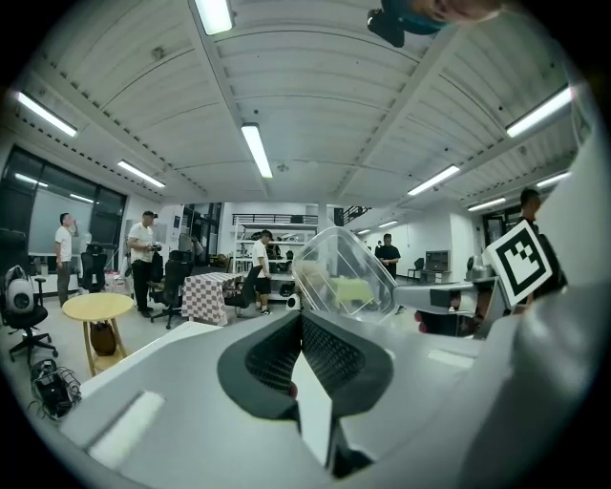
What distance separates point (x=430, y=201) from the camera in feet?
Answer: 12 feet.
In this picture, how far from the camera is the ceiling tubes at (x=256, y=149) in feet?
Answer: 6 feet.
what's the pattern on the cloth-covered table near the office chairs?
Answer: checkered, dark and light squares
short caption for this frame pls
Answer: Fisheye gripper view of a busy workspace
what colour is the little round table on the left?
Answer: It's a light yellowish wood colour.
